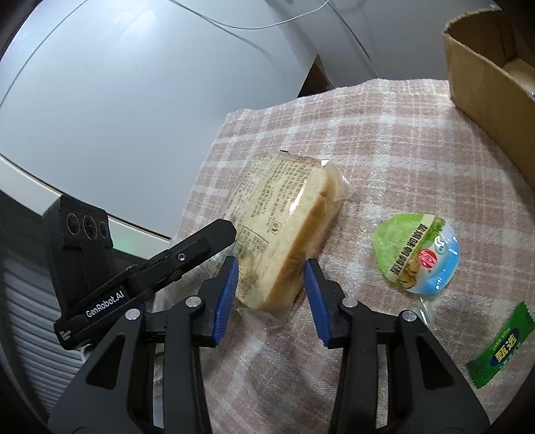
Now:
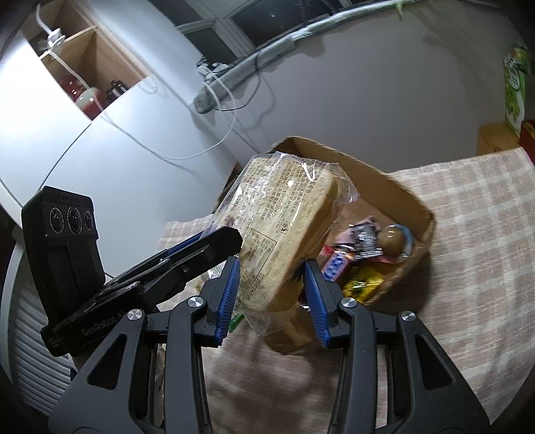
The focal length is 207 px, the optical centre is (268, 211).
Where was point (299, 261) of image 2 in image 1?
moved
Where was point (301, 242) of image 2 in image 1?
moved
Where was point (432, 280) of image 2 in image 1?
out of view
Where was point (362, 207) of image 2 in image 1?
out of view
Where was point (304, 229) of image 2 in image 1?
moved
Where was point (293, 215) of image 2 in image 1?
moved
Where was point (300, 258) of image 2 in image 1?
moved
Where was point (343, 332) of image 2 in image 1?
on the gripper
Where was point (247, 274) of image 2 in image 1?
moved
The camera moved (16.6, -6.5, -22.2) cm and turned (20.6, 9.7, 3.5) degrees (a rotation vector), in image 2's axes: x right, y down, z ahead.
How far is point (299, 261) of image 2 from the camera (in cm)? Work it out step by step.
Same point in image 1: it moved, so can't triangulate
Depth ~ 10.9 cm
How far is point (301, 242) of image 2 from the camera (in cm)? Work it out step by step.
Same point in image 1: it moved, so can't triangulate
Depth ~ 10.6 cm
